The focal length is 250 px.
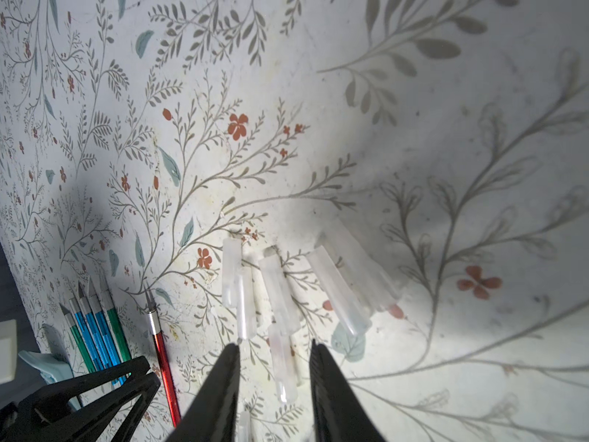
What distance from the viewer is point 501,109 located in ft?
0.28

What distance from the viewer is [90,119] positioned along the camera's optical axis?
215 mm

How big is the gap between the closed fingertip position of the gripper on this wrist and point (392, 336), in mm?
55

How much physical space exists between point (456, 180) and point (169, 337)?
243 mm

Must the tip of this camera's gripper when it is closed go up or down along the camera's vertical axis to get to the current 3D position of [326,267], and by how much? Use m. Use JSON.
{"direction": "up", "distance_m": 0.028}

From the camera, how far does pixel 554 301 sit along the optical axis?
0.289 feet

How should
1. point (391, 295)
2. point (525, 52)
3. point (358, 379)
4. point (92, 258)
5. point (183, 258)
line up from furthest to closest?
point (92, 258)
point (183, 258)
point (358, 379)
point (391, 295)
point (525, 52)

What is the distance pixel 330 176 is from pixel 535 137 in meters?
0.07

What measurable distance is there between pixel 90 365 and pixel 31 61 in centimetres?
38.3

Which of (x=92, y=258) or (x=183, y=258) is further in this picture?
(x=92, y=258)

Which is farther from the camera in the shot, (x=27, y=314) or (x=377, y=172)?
(x=27, y=314)

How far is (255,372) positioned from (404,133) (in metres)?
0.17

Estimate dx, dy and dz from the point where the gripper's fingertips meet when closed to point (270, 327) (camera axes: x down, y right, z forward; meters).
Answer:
(0.010, -0.009, 0.053)

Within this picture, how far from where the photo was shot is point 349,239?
0.12m

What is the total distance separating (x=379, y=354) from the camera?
0.12 meters

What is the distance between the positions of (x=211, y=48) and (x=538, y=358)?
0.19 metres

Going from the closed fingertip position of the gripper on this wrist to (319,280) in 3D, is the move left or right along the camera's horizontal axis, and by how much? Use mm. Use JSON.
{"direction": "right", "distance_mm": 18}

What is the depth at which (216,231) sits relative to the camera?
0.532 feet

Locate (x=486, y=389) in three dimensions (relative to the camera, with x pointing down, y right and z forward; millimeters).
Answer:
(61, 75, 103)

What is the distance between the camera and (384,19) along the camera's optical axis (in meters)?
0.09

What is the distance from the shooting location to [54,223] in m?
0.32

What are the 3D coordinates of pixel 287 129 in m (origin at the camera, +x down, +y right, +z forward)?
(-0.042, -0.004, 0.122)

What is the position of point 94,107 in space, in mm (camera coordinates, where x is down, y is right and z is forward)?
(-94, -179, 208)

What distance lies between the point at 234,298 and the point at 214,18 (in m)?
0.15

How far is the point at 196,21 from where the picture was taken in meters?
0.14

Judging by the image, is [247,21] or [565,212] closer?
[565,212]

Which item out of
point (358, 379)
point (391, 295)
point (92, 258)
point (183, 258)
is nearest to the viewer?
point (391, 295)
